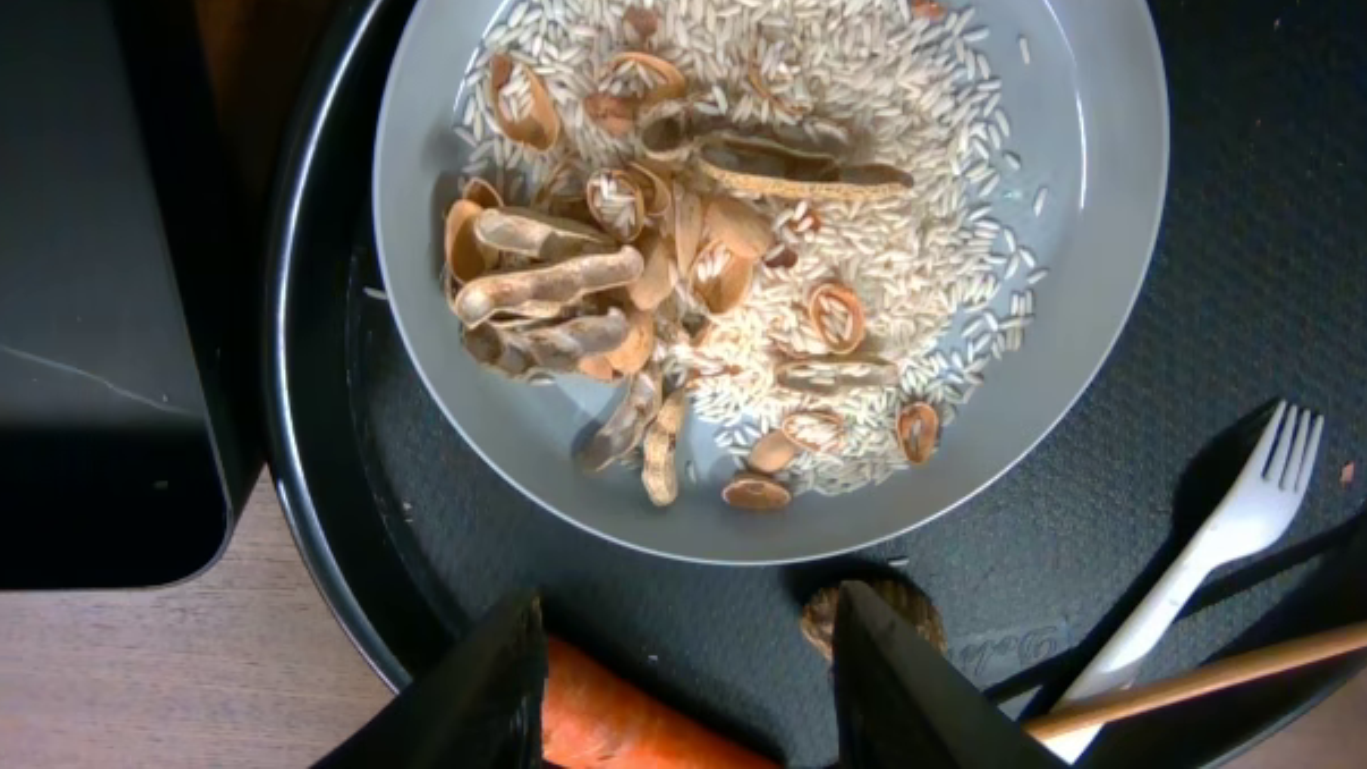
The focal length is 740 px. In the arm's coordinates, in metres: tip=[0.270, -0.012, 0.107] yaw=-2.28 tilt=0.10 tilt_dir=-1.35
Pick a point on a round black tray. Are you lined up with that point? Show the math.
Round black tray: pixel (1275, 314)
Spot straight below the gripper: (668, 349)
Gap right in the picture ~ 0.178 m
Gap up in the picture ~ 0.003 m
Picture right, in the arm's axes = (cos(yaw), sin(yaw)) = (cos(-2.28), sin(-2.28)) = (-0.651, -0.759)
Picture up, in the arm's axes = (-sin(yaw), cos(yaw)) = (0.759, -0.651)
Move = gap right * picture right + gap up * picture up = 0.178 * (-0.651, -0.759) + 0.003 * (0.759, -0.651) = (-0.114, -0.137) m
Goal = tip + move = (0.270, -0.012) + (-0.114, -0.137) = (0.156, -0.149) m
Length of the move = sqrt((-0.114)**2 + (-0.137)**2) = 0.178 m
Lined up (within 0.02 m)? 0.178 >= 0.02, so no
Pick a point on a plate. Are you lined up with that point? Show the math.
Plate: pixel (1084, 100)
Spot straight below the gripper: (668, 349)
Gap right in the picture ~ 0.102 m
Gap up in the picture ~ 0.061 m
Picture right, in the arm's axes = (cos(yaw), sin(yaw)) = (cos(-2.28), sin(-2.28)) = (-0.651, -0.759)
Picture up, in the arm's axes = (-sin(yaw), cos(yaw)) = (0.759, -0.651)
Move = gap right * picture right + gap up * picture up = 0.102 * (-0.651, -0.759) + 0.061 * (0.759, -0.651) = (-0.020, -0.117) m
Goal = tip + move = (0.270, -0.012) + (-0.020, -0.117) = (0.250, -0.129) m
Length of the move = sqrt((-0.020)**2 + (-0.117)**2) = 0.119 m
Lined up (within 0.02 m)? 0.119 >= 0.02, so no
